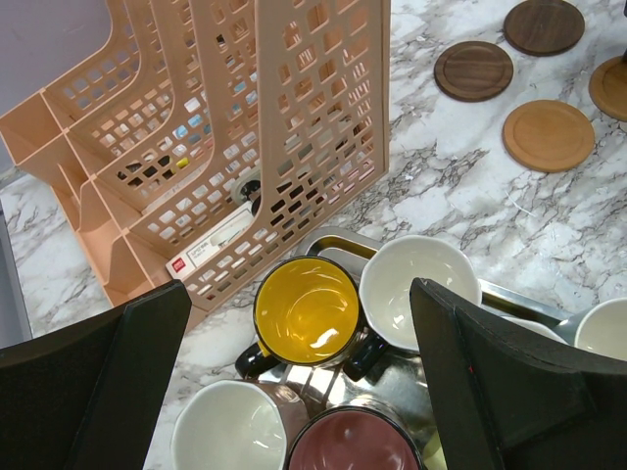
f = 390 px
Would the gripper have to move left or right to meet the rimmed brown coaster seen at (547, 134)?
Right

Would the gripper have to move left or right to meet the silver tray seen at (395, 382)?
Right

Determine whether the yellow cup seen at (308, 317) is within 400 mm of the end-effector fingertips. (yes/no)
Yes

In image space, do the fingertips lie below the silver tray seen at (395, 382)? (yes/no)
No

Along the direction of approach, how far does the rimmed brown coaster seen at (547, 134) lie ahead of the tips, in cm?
26.7 cm

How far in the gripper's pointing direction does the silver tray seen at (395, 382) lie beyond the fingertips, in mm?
44 mm

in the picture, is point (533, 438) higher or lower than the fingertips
Lower

